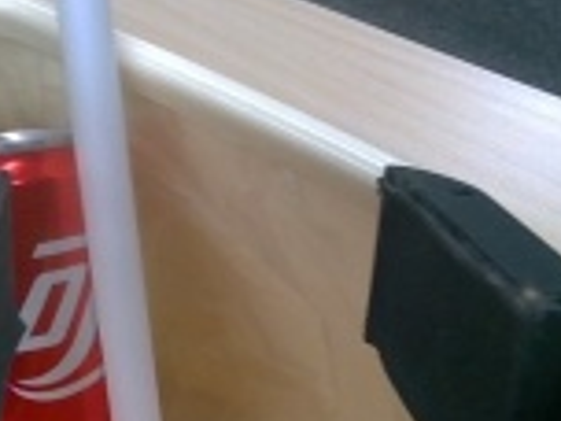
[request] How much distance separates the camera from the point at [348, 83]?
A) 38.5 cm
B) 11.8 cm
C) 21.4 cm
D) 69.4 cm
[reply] A
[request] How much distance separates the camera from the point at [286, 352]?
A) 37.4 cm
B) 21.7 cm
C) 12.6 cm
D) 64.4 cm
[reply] B
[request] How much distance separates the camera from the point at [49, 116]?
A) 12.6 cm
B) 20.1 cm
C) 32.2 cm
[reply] B
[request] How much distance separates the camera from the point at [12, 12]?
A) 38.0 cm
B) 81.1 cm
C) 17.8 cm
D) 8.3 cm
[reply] C
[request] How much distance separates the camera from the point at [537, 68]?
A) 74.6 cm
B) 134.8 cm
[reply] B
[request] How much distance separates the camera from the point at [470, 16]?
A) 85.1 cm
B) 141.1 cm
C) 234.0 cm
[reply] B
